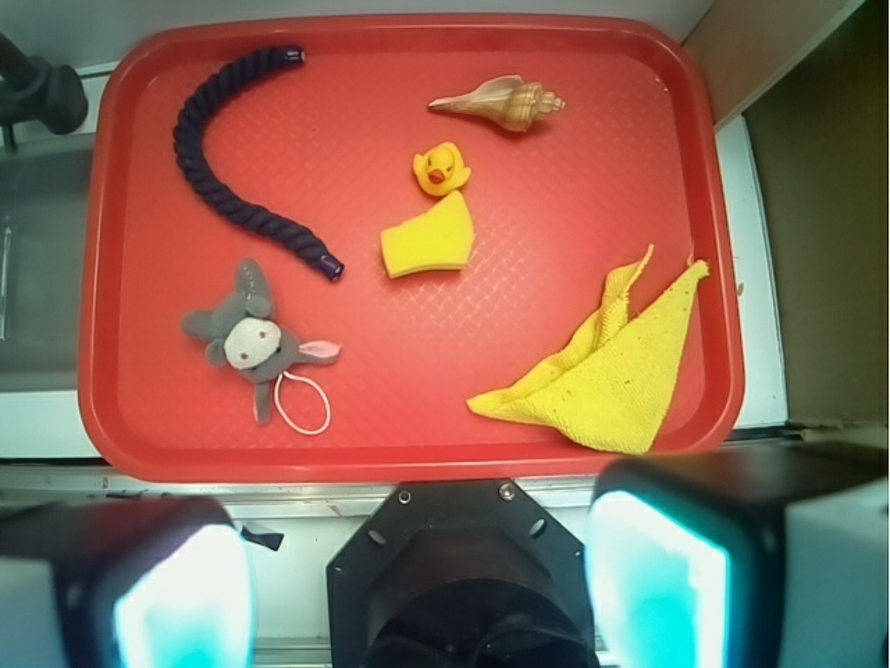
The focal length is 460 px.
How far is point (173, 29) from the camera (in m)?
0.288
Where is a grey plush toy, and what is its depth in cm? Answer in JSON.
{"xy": [248, 337], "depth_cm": 24.8}
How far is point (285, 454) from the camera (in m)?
0.275
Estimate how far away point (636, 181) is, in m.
0.295
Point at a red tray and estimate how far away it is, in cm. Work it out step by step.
Pixel: (417, 404)
Opposite edges: (86, 256), (727, 241)
Span in the image = √((727 - 86)² + (256 - 241)²) = 641 px
True span ≈ 40.4 cm
Distance = focal length · true span / span in the image = 460 · 40.4 / 641 = 29.0 cm
